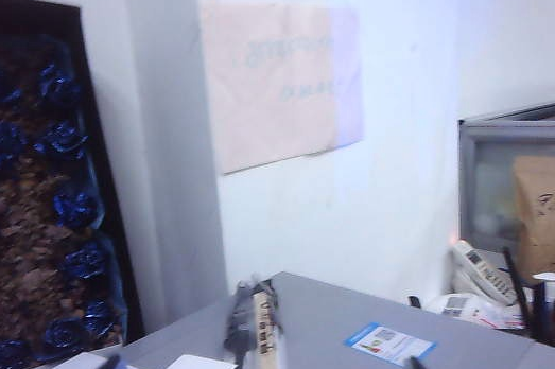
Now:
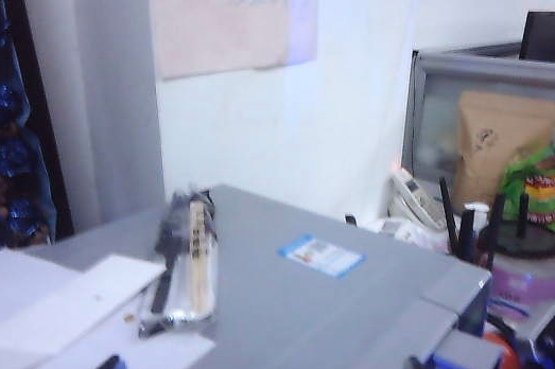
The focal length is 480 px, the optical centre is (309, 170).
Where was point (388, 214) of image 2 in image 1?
[452, 289]
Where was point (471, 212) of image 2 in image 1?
[542, 283]
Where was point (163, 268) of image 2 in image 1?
[233, 366]
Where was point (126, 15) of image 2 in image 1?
[188, 119]
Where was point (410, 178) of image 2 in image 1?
[470, 249]
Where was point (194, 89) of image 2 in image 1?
[251, 181]
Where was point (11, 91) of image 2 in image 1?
[87, 197]
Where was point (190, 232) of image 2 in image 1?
[256, 326]
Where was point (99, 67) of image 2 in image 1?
[163, 167]
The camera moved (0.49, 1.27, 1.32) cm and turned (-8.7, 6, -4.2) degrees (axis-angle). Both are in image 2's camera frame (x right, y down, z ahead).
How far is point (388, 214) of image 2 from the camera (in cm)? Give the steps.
In image 1: (452, 289)
Lens distortion: small
With the camera's turn undone = (452, 289) rotated by (8.7, -6, 4.2) degrees = (390, 220)
Disparity in y = 220 - 214 = 6 px, too small to triangulate
Depth by eye ≈ 107.5 cm
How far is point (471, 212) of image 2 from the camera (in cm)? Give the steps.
In image 1: (542, 283)
Lens distortion: small
With the camera's turn undone = (542, 283) rotated by (8.7, -6, 4.2) degrees = (472, 219)
Disparity in y = 219 - 212 = 7 px, too small to triangulate
Depth by eye ≈ 61.2 cm
